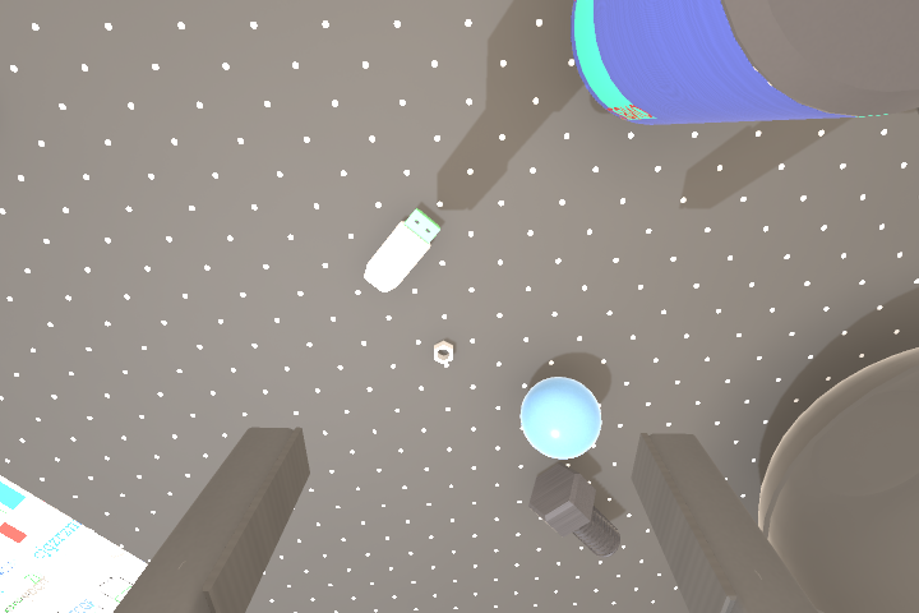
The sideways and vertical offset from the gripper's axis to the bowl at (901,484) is 0.260 meters right and 0.130 meters down.
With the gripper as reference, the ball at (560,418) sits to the right.
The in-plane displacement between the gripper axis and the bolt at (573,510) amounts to 0.053 meters right and 0.115 meters down.
